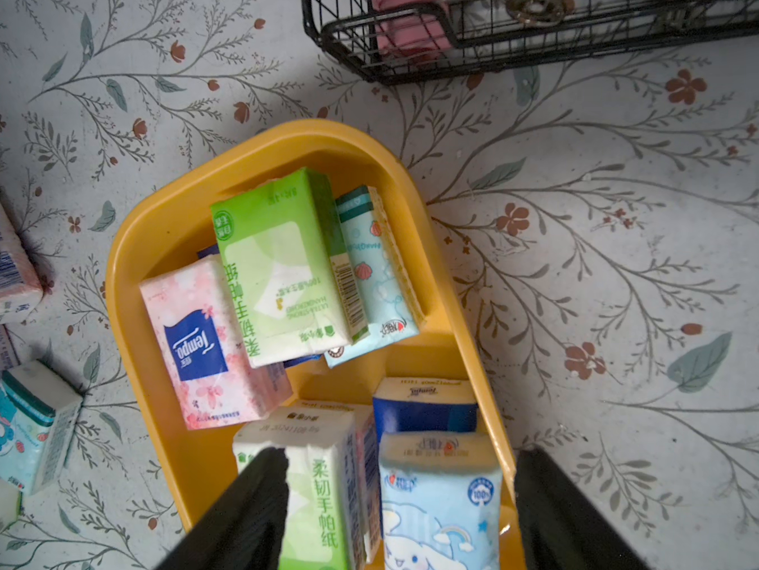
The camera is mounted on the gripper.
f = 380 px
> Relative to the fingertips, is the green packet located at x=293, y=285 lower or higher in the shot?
higher
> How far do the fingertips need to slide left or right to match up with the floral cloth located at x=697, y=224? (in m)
right by 0.136 m
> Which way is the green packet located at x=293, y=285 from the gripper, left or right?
left
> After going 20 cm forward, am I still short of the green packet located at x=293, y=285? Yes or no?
no
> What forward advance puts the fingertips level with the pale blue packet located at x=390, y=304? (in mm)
95 mm
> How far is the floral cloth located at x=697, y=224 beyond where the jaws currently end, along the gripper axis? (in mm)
103 mm
